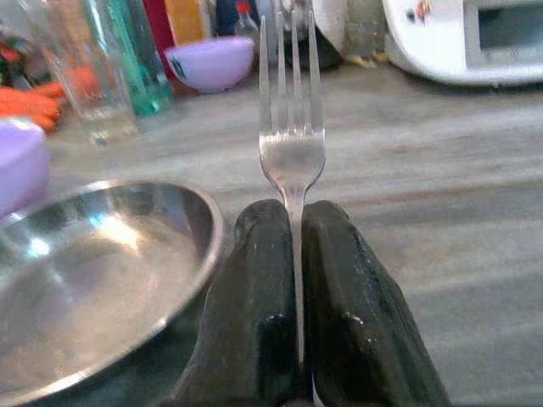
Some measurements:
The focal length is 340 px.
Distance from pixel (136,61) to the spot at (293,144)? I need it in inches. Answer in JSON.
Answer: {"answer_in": 15.1}
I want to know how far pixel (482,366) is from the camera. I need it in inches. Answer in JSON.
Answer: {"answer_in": 4.7}
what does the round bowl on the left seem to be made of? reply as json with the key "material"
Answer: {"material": "metal"}
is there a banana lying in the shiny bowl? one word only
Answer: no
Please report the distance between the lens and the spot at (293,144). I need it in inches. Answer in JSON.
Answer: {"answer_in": 4.9}
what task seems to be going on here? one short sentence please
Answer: a gripper seems to be picking up or moving a piece of cutlery on a table.
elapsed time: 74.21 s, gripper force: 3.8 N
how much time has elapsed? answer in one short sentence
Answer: 74.21 s have elapsed.
